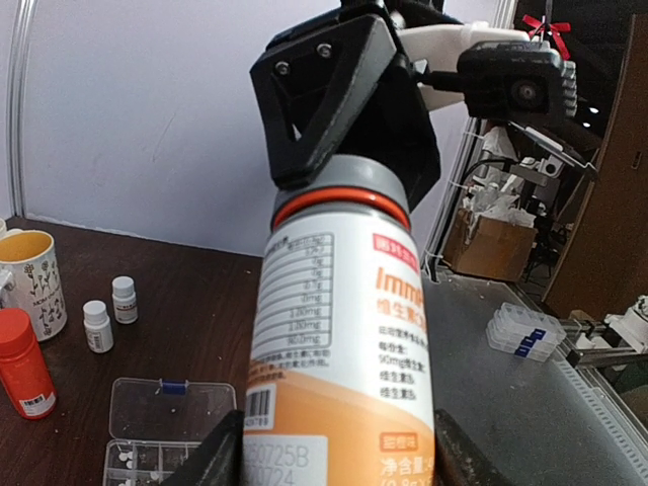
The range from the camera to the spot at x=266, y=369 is 7.5 cm.
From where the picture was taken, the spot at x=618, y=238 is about 190.5 cm away.
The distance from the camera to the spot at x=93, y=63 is 50.9 cm.
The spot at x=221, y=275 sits 57.3 cm from the camera.
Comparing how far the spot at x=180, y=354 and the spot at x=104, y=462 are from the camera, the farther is the spot at x=180, y=354.
